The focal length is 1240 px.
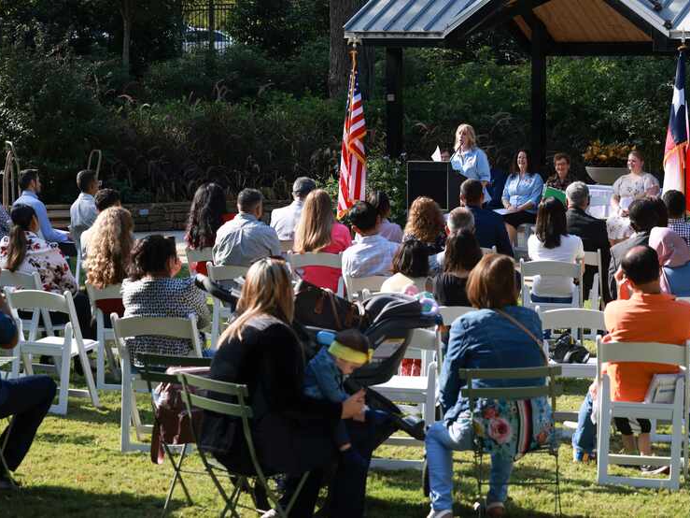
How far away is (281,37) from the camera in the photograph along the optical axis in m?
31.0

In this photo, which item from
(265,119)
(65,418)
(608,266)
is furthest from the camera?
(265,119)

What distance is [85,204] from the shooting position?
1264 cm

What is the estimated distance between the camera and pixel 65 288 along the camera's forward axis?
32.2 feet

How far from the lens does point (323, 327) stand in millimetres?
6418

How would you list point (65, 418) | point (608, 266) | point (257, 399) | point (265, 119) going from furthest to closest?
point (265, 119), point (608, 266), point (65, 418), point (257, 399)

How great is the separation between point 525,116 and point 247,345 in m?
18.4

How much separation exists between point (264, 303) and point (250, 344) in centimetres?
21

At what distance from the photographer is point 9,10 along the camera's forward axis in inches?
1132

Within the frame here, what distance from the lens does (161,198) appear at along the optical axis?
20749 mm

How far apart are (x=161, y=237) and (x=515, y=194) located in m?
8.65

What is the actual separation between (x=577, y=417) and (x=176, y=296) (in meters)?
2.56

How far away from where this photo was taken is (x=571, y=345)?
26.4 feet

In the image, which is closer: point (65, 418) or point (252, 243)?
point (65, 418)

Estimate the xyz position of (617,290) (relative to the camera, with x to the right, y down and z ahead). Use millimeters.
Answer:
(2037, 234, 9266)

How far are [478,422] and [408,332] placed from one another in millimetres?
707

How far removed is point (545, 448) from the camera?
6114 mm

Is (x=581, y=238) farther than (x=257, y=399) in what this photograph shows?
Yes

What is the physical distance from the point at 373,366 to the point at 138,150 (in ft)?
50.7

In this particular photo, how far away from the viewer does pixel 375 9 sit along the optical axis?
1695 cm

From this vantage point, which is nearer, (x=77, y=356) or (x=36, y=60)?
(x=77, y=356)

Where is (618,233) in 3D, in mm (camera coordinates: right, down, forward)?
(2698, -253, 12228)

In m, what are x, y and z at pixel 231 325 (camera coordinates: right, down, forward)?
(-0.51, 0.30, 5.57)
